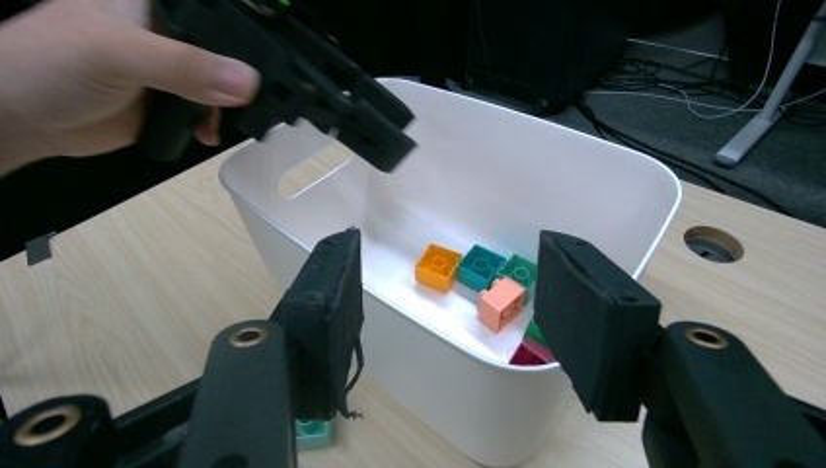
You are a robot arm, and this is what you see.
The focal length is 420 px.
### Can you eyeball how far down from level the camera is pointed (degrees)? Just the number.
44

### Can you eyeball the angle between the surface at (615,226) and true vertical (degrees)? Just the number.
6

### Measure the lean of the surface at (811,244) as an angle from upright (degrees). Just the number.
90

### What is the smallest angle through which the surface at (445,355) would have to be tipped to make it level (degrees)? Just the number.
87

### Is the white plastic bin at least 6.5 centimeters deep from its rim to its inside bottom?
Yep.

